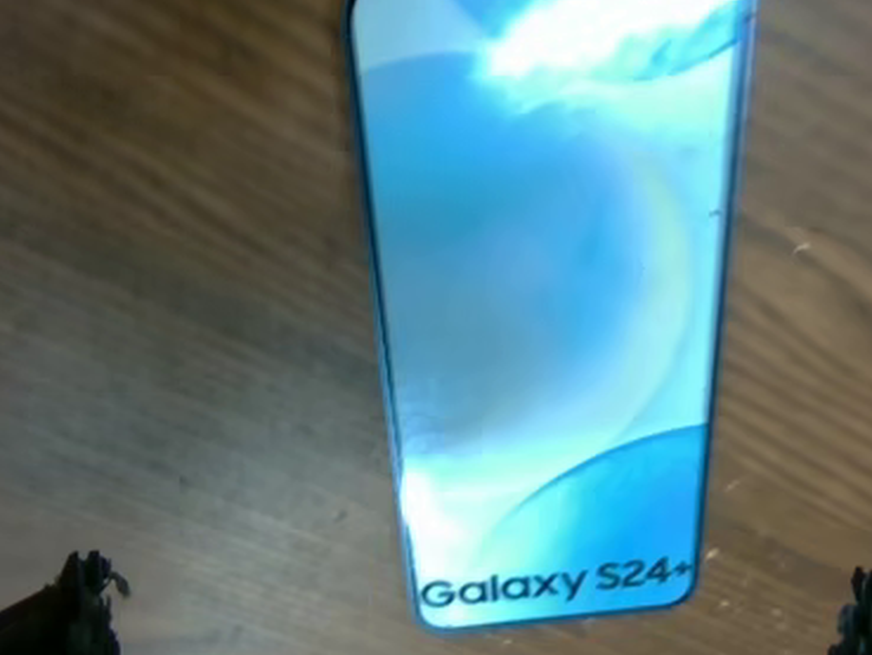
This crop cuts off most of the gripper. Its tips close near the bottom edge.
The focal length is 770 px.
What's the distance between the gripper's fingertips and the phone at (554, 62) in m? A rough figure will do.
approximately 0.10m

